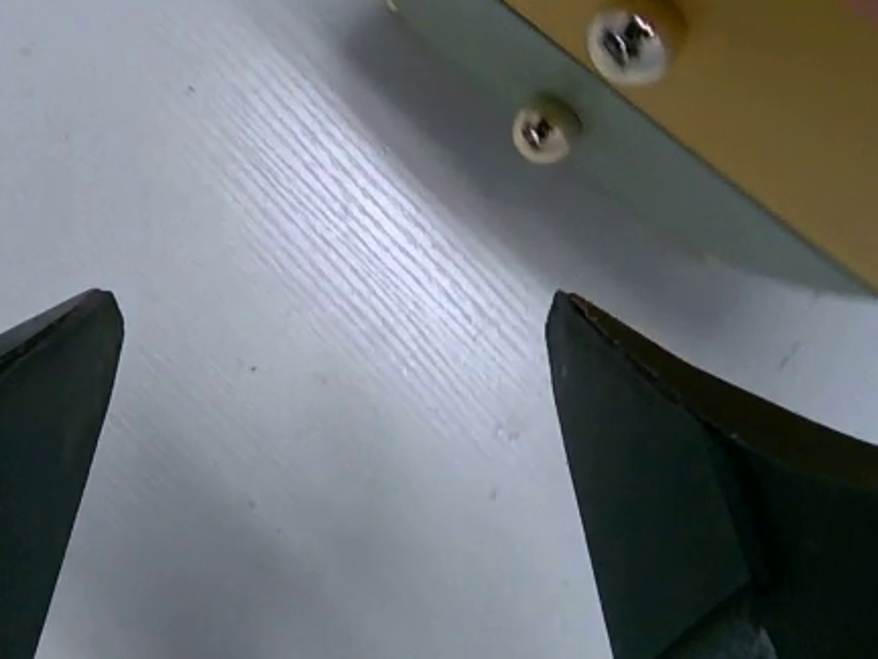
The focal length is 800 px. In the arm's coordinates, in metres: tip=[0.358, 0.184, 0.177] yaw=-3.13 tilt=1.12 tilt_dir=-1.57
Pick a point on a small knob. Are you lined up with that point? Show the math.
Small knob: pixel (635, 37)
Where the gripper would land if lowered vertically: (336, 361)
Gap right in the image ≈ 0.063 m
Gap up in the image ≈ 0.059 m
Image right, in the arm's axes = (cos(yaw), sin(yaw)) = (cos(-3.13), sin(-3.13)) = (-1.000, -0.012)
Image up, in the arm's axes = (-sin(yaw), cos(yaw)) = (0.012, -1.000)
Move = gap right × image right + gap up × image up = 0.063 × (-1.000, -0.012) + 0.059 × (0.012, -1.000) = (-0.062, -0.060) m
Target = tip + move = (0.358, 0.184) + (-0.062, -0.060) = (0.296, 0.124) m
Length of the move = √((-0.062)² + (-0.060)²) = 0.086 m
Lined up (within 0.02 m)? 0.086 ≥ 0.02, so no
